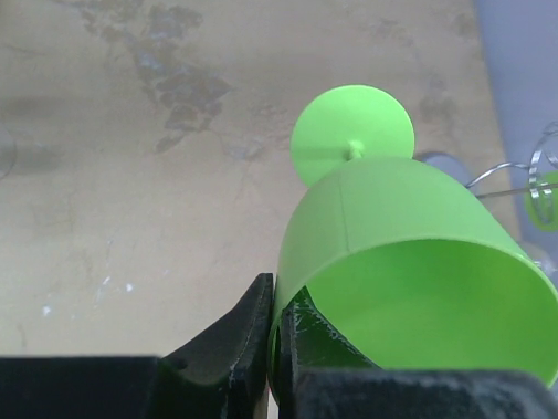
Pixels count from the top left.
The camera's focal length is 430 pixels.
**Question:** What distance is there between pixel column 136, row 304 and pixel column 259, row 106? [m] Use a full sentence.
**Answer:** Pixel column 259, row 106 lies at a distance from pixel column 136, row 304 of about 0.260 m.

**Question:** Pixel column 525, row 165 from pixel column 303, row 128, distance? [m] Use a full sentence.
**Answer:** The direct distance between pixel column 525, row 165 and pixel column 303, row 128 works out to 0.619 m.

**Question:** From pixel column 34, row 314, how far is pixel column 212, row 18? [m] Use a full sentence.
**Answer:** From pixel column 34, row 314 to pixel column 212, row 18 it is 0.363 m.

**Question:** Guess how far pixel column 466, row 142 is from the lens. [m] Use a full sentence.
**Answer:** Looking through the camera, pixel column 466, row 142 is about 0.673 m away.

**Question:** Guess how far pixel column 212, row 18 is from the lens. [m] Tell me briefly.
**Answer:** The depth at pixel column 212, row 18 is 0.504 m.

